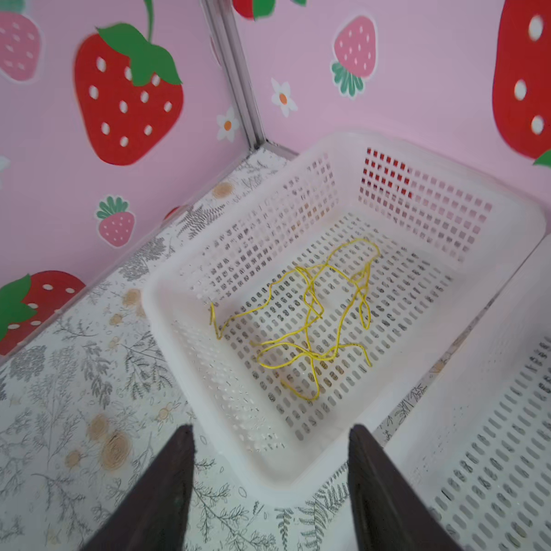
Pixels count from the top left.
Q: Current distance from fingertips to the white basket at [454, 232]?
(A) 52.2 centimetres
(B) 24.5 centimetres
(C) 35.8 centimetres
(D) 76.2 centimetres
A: (C) 35.8 centimetres
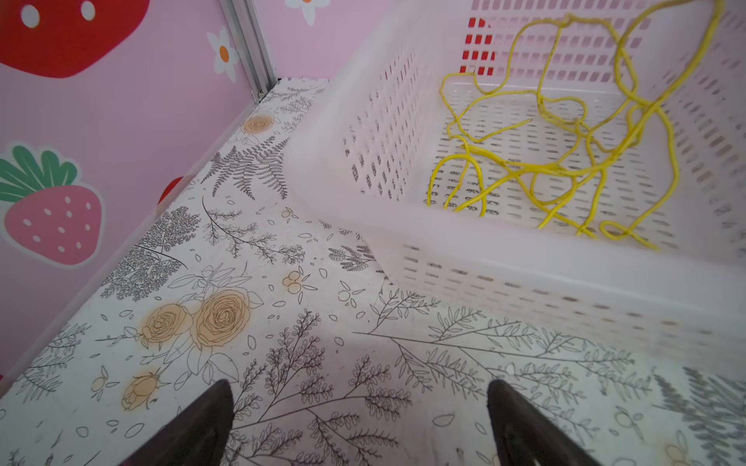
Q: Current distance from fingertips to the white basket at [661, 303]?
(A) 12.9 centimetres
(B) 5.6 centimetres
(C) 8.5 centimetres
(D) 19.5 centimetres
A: (C) 8.5 centimetres
